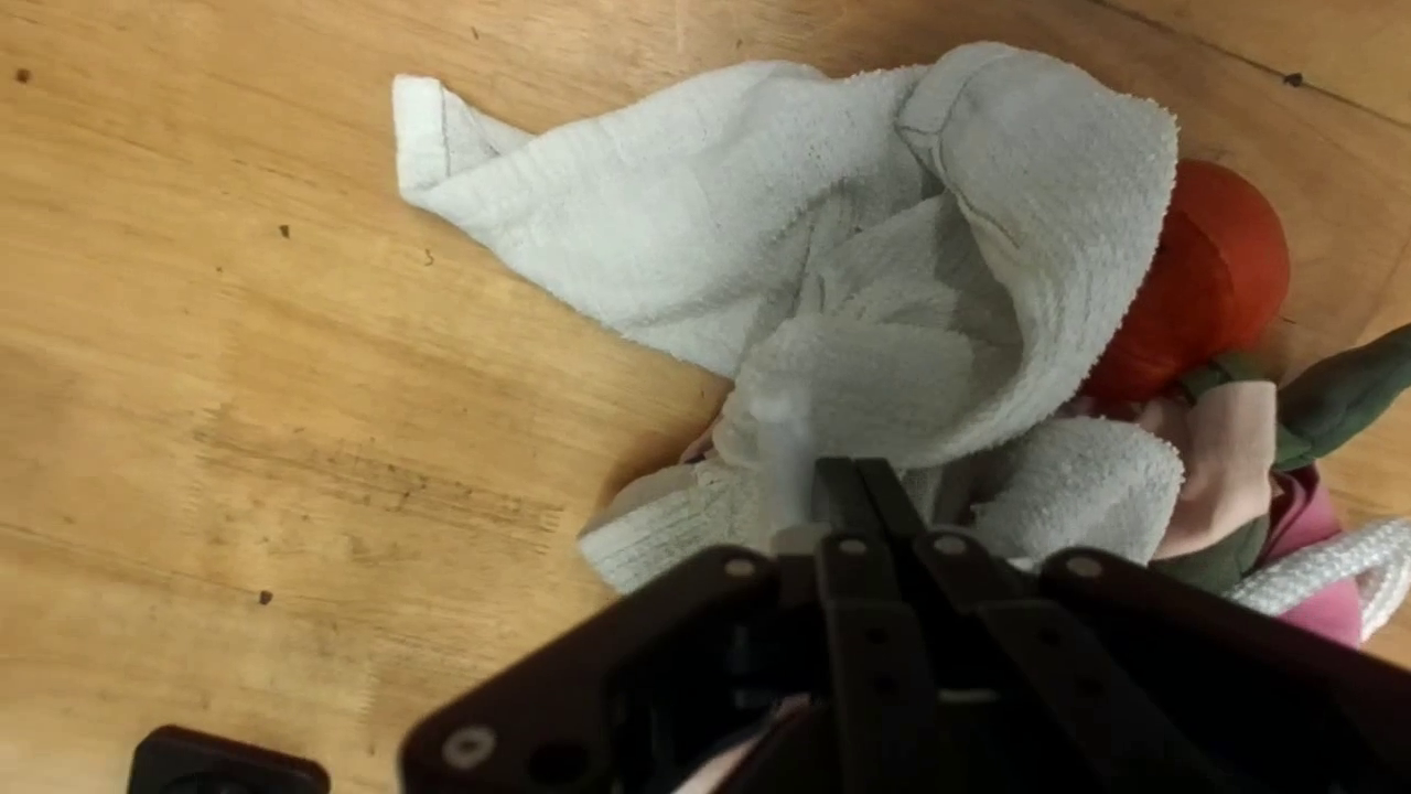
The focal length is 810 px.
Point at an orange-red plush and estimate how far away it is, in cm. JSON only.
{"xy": [1213, 290], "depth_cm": 22.4}
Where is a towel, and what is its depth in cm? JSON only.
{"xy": [864, 238], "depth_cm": 25.6}
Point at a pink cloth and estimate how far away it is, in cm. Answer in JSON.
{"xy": [1305, 508], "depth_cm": 26.7}
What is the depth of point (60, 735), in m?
0.336
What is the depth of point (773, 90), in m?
0.261
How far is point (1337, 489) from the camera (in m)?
0.323
